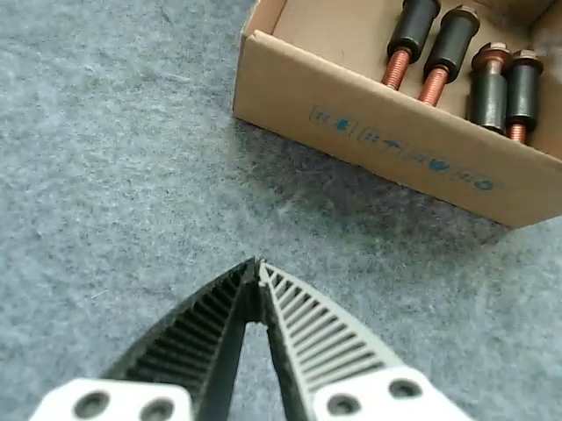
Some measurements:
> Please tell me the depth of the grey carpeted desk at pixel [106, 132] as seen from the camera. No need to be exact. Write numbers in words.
seventeen centimetres
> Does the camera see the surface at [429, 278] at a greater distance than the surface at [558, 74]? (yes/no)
no
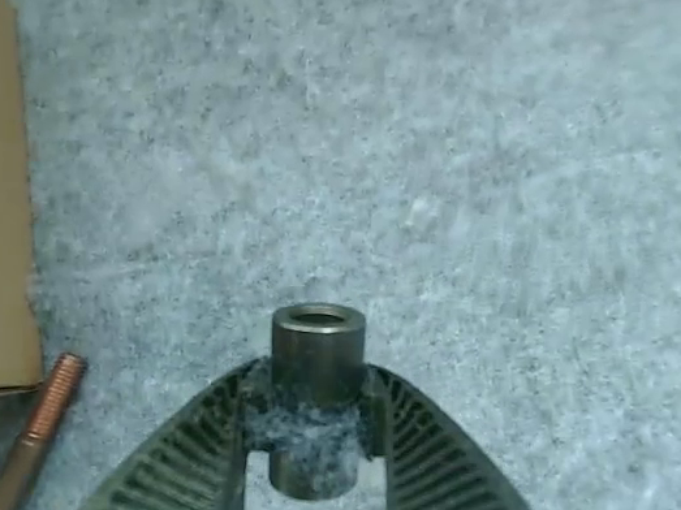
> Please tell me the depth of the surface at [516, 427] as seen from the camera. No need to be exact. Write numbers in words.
seventeen centimetres
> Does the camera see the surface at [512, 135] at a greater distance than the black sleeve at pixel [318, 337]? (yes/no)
yes
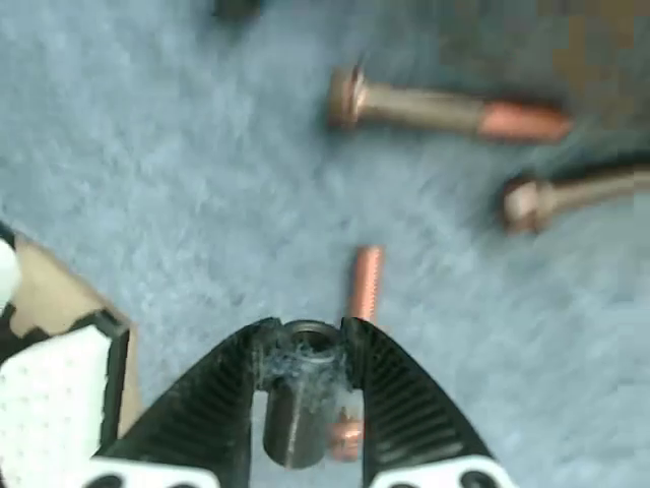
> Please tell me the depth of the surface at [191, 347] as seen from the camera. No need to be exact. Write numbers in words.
seventeen centimetres
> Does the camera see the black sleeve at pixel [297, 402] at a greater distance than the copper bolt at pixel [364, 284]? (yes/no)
no
